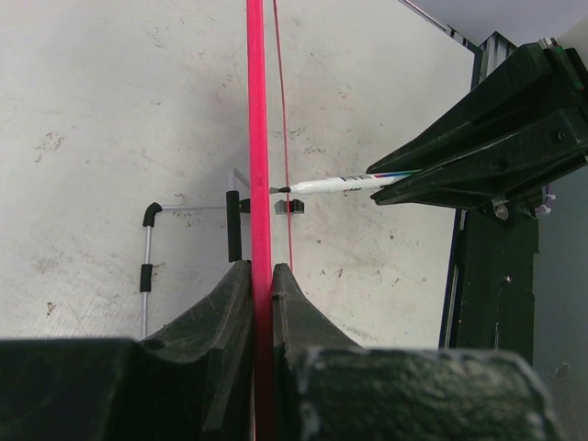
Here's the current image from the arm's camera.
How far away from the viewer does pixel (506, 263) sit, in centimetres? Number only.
59.2
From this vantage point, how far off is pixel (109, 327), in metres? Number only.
0.348
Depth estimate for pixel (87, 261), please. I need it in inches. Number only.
14.0
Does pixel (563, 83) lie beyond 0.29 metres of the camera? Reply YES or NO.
NO
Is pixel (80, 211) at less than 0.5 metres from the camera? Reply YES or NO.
YES
